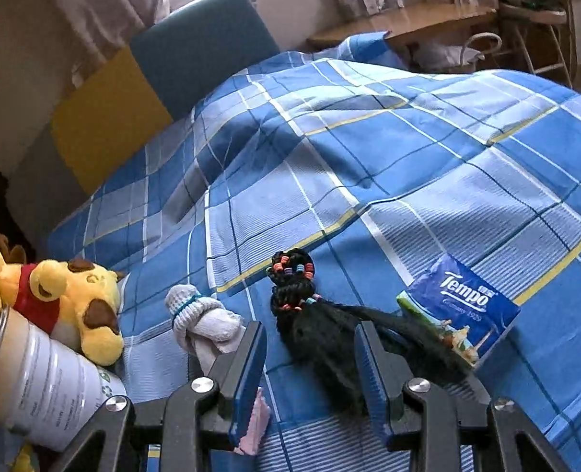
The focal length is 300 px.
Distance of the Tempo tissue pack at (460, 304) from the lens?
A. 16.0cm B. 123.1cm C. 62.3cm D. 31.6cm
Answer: A
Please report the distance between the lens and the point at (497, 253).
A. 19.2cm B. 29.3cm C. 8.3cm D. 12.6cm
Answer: A
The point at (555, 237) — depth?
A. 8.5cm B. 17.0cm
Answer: B
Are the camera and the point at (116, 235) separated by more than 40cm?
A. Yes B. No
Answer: A
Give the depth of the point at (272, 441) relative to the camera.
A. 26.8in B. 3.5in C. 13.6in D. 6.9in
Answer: D
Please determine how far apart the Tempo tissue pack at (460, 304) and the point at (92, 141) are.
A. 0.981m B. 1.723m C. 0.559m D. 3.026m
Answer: A
